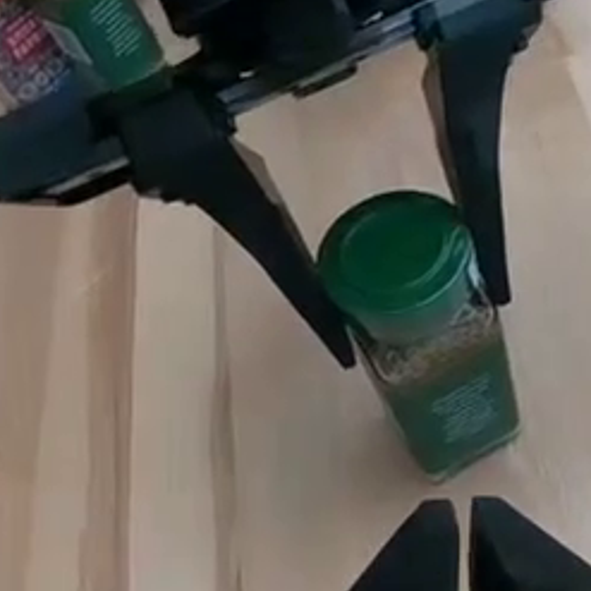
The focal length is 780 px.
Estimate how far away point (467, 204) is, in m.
0.215
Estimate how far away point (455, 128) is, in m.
0.206
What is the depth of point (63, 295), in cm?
39.6
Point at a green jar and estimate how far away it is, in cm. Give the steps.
Pixel: (398, 257)
Edges: (365, 359), (484, 300)
Apparent span = sqrt((484 - 365)**2 + (359 - 300)**2) = 133 px
Actual span ~ 3.8 cm
Distance = focal length * actual span / apparent span = 780 * 3.8 / 133 = 22.3 cm
